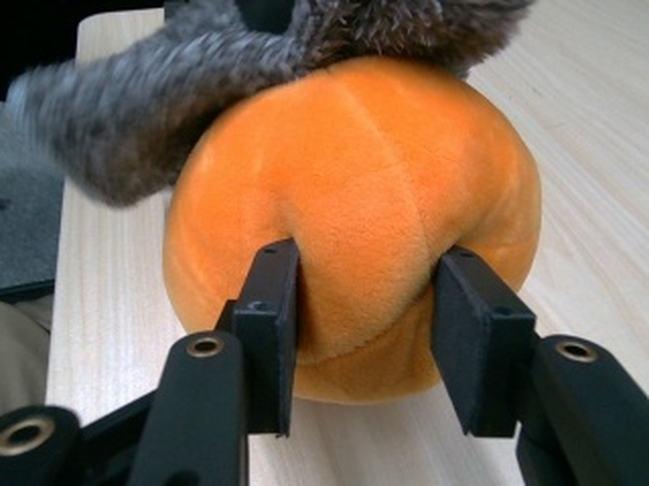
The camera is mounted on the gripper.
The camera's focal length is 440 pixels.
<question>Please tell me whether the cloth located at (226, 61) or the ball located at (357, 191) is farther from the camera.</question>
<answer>cloth</answer>
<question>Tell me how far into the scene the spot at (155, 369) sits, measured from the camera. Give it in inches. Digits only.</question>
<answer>7.4</answer>
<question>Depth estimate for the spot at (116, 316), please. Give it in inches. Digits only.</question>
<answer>8.0</answer>
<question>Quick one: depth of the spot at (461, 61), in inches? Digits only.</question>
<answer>4.0</answer>
